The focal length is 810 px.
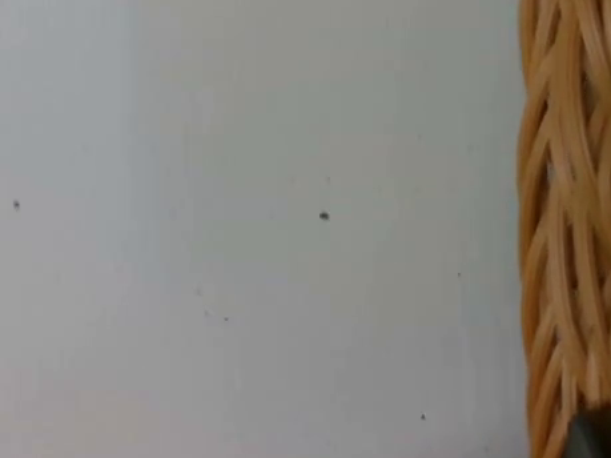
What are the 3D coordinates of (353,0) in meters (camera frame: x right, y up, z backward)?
(0.009, 0.043, -0.156)

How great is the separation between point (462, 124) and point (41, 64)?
0.08 meters

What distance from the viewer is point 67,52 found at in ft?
0.45

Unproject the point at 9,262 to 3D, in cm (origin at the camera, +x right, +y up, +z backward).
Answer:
(-4.6, -0.5, -13.1)

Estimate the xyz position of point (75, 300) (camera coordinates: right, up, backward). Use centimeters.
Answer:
(-3.7, -1.1, -13.4)

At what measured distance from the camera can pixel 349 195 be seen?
6.03 inches

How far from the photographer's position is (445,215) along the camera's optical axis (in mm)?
159

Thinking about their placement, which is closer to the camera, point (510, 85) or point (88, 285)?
point (88, 285)

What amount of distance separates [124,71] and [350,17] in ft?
0.14

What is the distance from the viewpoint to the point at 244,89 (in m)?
0.15

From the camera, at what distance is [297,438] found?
14.9cm

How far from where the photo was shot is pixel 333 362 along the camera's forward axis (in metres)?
0.15

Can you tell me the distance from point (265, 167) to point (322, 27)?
0.096ft

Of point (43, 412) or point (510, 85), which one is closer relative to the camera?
point (43, 412)

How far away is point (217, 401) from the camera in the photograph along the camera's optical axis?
14.3 centimetres

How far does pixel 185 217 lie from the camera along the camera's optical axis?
14.2cm

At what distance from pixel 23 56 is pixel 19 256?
0.104 ft

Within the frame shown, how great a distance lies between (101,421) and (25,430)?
0.01 m

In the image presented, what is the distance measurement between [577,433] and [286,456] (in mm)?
59

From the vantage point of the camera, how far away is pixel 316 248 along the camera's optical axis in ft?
0.49
